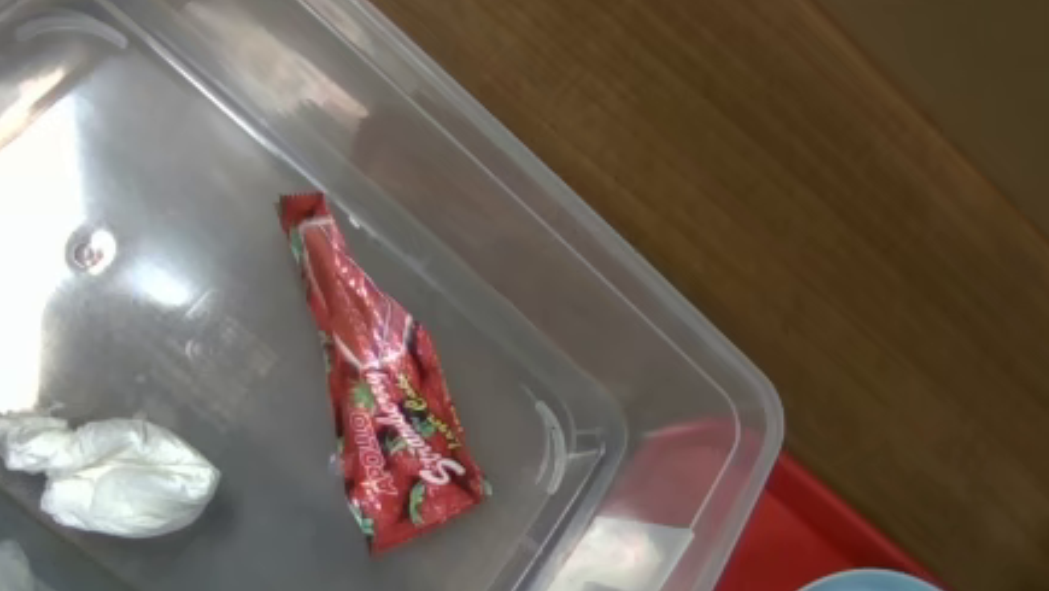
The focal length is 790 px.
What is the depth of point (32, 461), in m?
0.25
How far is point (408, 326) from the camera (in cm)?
30.0
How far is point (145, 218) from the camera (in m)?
0.29
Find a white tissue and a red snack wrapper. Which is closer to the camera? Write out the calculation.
White tissue: at (129, 478), depth ≈ 24.6 cm
Red snack wrapper: at (413, 476), depth ≈ 29.6 cm
Compare the depths: 24.6 < 29.6
Answer: white tissue
